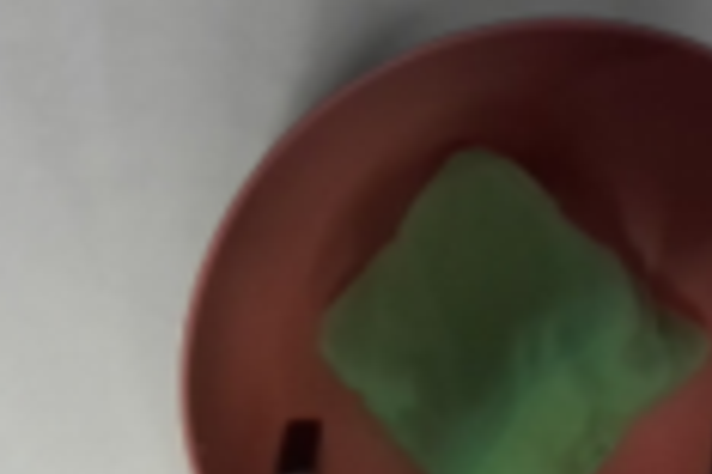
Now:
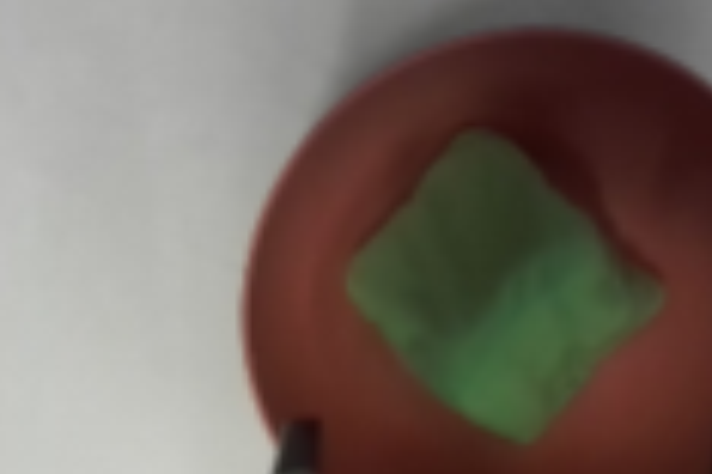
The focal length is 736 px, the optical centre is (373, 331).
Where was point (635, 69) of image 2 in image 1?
[676, 68]
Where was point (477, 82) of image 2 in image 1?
[473, 90]
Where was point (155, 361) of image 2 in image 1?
[93, 438]
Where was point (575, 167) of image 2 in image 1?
[594, 191]
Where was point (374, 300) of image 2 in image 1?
[353, 363]
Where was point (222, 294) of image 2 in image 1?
[171, 356]
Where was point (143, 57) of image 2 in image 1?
[64, 73]
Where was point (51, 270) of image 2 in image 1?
out of view
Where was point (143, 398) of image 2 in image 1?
out of view
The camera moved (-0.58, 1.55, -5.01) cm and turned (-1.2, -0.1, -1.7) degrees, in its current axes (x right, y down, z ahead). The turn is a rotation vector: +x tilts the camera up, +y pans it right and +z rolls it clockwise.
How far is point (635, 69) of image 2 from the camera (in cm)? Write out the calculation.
In image 1: (676, 68)
Lens distortion: small
Corrected for the turn = (676, 68) rotated by (1.2, 0.1, 1.7) degrees = (688, 60)
Shift in x = 688 − 635 = 53 px
Pixels from centre = 688 − 373 = 315 px
Depth = (focal length × move right − pixels from centre × move ahead) / shift = (736 × (-0.58) − 315 × (-5.01)) / 53 = (-426.88 − (-1578.15)) / 53 = 1151.27 / 53 = 21.7 cm
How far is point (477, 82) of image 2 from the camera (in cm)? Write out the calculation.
In image 1: (473, 90)
Lens distortion: small
Corrected for the turn = (473, 90) rotated by (1.2, 0.1, 1.7) degrees = (482, 76)
Shift in y = 76 − 82 = -6 px, too small to triangulate
Depth by eye ≈ 24.2 cm
